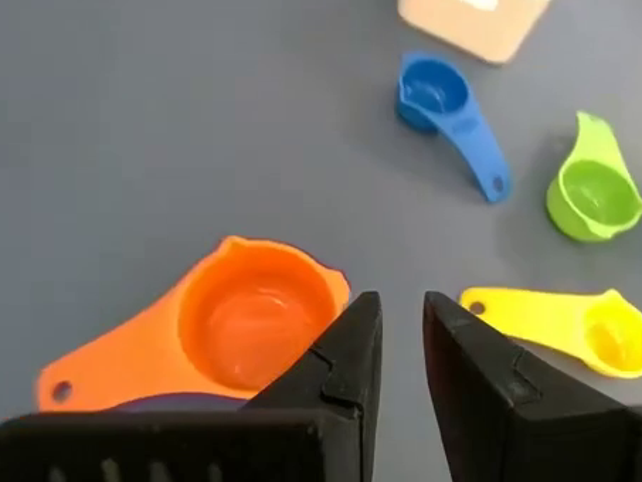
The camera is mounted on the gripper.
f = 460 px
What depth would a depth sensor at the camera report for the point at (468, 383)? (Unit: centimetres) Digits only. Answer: 7.2
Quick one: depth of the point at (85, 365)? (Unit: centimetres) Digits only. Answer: 22.4
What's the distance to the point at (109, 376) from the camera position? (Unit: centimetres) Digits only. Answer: 22.0
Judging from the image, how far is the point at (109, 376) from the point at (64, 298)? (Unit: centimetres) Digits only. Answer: 9.0
